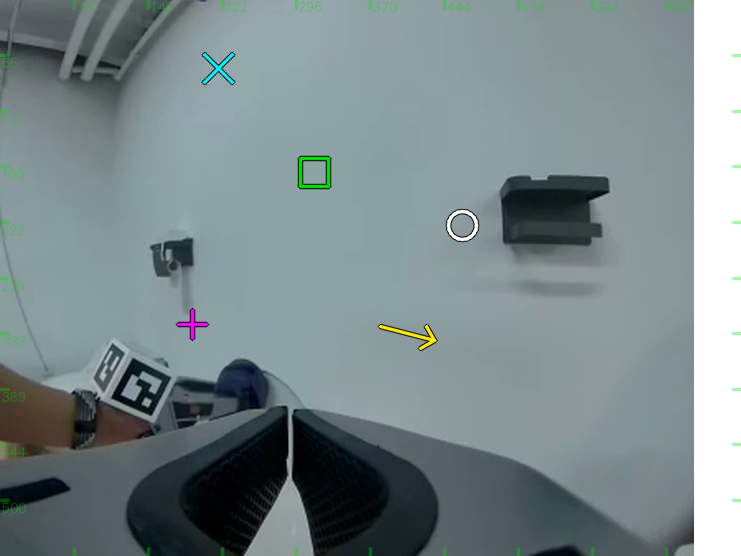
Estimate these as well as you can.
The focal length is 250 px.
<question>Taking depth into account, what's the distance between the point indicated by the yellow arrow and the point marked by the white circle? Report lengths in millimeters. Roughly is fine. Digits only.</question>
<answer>231</answer>
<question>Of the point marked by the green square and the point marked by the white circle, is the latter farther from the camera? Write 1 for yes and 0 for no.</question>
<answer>0</answer>
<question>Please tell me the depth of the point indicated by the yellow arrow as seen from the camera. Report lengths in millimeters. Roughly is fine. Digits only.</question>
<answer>500</answer>
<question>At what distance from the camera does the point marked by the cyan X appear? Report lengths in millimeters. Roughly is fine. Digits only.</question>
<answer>696</answer>
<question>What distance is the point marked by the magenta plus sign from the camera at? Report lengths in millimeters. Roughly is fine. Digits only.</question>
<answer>851</answer>
